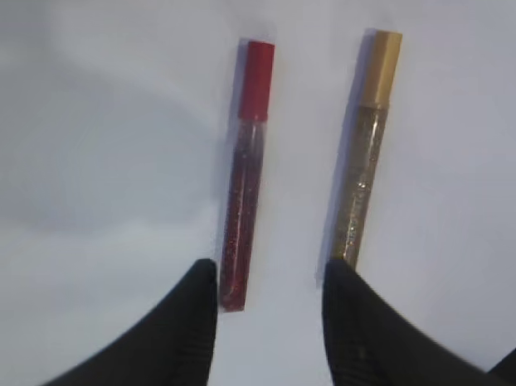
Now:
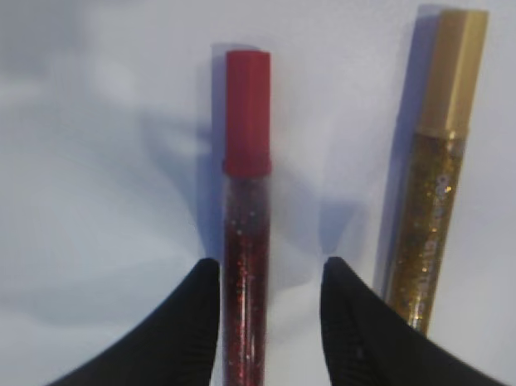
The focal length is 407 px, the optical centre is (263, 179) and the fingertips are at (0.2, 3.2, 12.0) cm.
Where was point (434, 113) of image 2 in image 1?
[368, 93]
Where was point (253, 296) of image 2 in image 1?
[248, 204]
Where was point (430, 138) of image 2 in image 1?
[365, 108]
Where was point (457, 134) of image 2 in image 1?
[382, 106]
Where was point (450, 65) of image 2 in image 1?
[379, 63]
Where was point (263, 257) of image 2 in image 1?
[257, 177]
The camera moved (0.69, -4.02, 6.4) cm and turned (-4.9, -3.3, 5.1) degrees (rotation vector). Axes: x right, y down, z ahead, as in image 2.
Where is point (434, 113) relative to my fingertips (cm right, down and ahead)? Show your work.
Match in image 1: (368, 93)
Lens distortion: small
With the camera's turn undone = (368, 93) rotated by (4.9, 3.3, -5.1) degrees = (386, 44)
Disparity in y = 44 - 113 = -69 px
Pixels from centre = 44 - 179 = -135 px
Depth = (focal length * move down - pixels from centre * move ahead) / disparity = (407 * (-4.02) - (-135) * 6.4) / (-69) = (-1636.14 - (-864)) / (-69) = -772.14 / (-69) = 11.2 cm
Right of the camera = (x - centre x) * depth / focal length = (434 - 263) * 11.2 / 407 = 4.7 cm
Down from the camera = (y - centre y) * depth / focal length = (113 - 179) * 11.2 / 407 = -1.8 cm
Offset = (right, down, depth) - fingertips = (4.7, -1.8, 11.2) - (0.2, 3.2, 12.0) = (4.5, -5.0, -0.8) cm
Between the fingers? no
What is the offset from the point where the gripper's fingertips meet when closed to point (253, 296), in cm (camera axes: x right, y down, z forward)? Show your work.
Match in image 1: (248, 204)
Lens distortion: small
With the camera's turn undone = (248, 204) rotated by (4.9, 3.3, -5.1) degrees = (272, 169)
Disparity in y = 169 - 296 = -127 px
Pixels from centre = 169 - 179 = -10 px
Depth = (focal length * move down - pixels from centre * move ahead) / disparity = (407 * (-4.02) - (-10) * 6.4) / (-127) = (-1636.14 - (-64)) / (-127) = -1572.14 / (-127) = 12.4 cm
Right of the camera = (x - centre x) * depth / focal length = (253 - 263) * 12.4 / 407 = -0.3 cm
Down from the camera = (y - centre y) * depth / focal length = (296 - 179) * 12.4 / 407 = 3.6 cm
Offset = (right, down, depth) - fingertips = (-0.3, 3.6, 12.4) - (0.2, 3.2, 12.0) = (-0.5, 0.4, 0.4) cm
Between the fingers? yes
